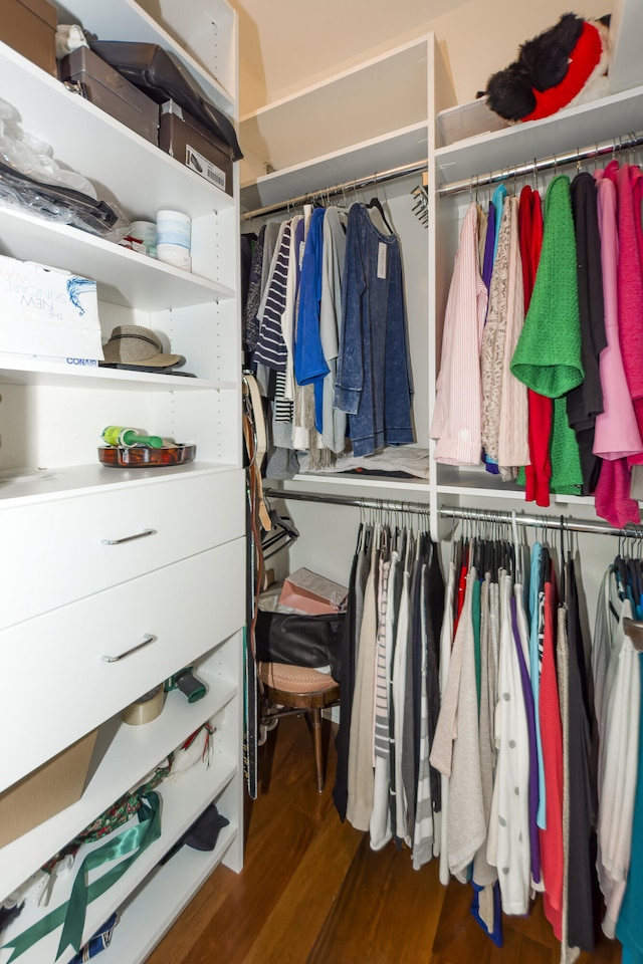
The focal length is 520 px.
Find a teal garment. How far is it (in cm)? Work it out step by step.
Location: (537, 677)
Edge pixels: (534, 542), (543, 829)
Span in the image = √((543 - 534)² + (829 - 542)²) = 287 px
True span ≈ 67.4 cm
Distance = focal length × true span / span in the image = 520 × 67.4 / 287 = 122.1 cm
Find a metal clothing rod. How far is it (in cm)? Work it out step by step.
Location: (338, 189)
Edge pixels: (241, 217), (426, 163)
Span in the image = √((426 - 241)² + (217 - 163)²) = 193 px
True span ≈ 52.1 cm
Distance = focal length × true span / span in the image = 520 × 52.1 / 193 = 140.4 cm
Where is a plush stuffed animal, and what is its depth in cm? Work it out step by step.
Location: (553, 70)
Edge pixels: (493, 110), (608, 34)
Span in the image = √((608 - 493)² + (110 - 34)²) = 138 px
True span ≈ 28.7 cm
Distance = focal length × true span / span in the image = 520 × 28.7 / 138 = 108.1 cm
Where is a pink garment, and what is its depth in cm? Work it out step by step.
Location: (461, 357)
Edge pixels: (455, 464), (471, 205)
Span in the image = √((471 - 455)² + (464 - 205)²) = 259 px
True span ≈ 59.4 cm
Distance = focal length × true span / span in the image = 520 × 59.4 / 259 = 119.3 cm
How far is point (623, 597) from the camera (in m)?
1.155
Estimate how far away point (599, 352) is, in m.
1.013
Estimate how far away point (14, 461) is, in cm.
115.3
